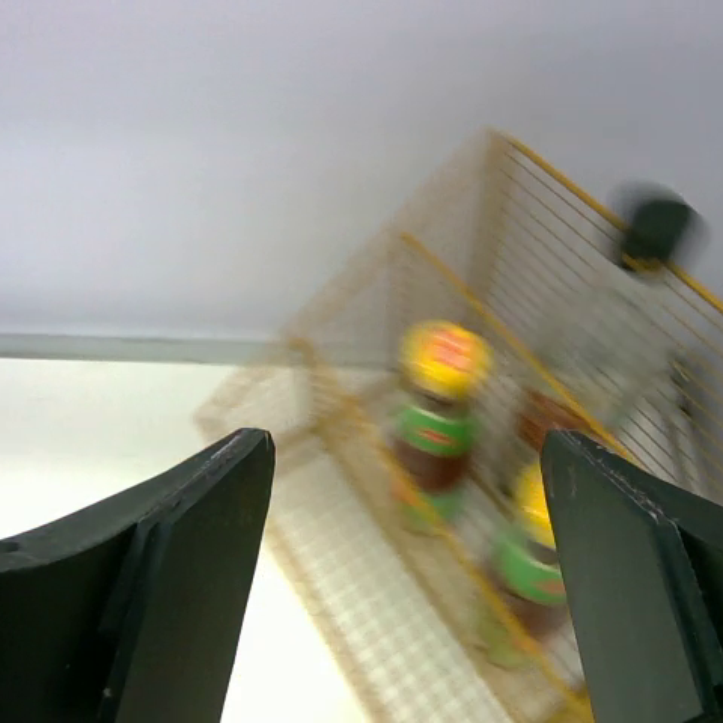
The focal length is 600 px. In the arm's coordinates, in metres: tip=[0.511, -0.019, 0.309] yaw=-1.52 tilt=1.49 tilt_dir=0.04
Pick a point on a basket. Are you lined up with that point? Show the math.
Basket: pixel (366, 558)
Spot straight below the gripper: (396, 659)
Gap right in the picture ≈ -0.023 m
Gap up in the picture ≈ 0.067 m
Picture right, in the arm's axes = (cos(yaw), sin(yaw)) = (cos(-1.52), sin(-1.52)) = (0.051, -0.999)
Picture up, in the arm's axes = (-sin(yaw), cos(yaw)) = (0.999, 0.051)
Move = gap right × picture right + gap up × picture up = -0.023 × (0.051, -0.999) + 0.067 × (0.999, 0.051) = (0.066, 0.026) m
Target = tip + move = (0.511, -0.019) + (0.066, 0.026) = (0.577, 0.007) m
Length of the move = √(0.066² + 0.026²) = 0.071 m
Lined up (within 0.02 m)? 0.071 ≥ 0.02, so no
